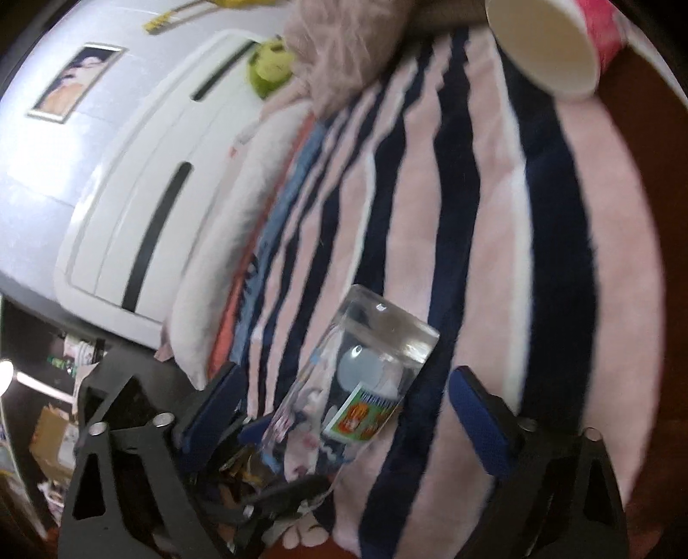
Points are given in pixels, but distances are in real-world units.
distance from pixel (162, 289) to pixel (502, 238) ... 33.8 inches
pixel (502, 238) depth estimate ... 4.6 inches
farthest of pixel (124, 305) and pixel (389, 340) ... pixel (124, 305)
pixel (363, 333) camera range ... 4.9 inches
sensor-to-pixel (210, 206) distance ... 30.0 inches
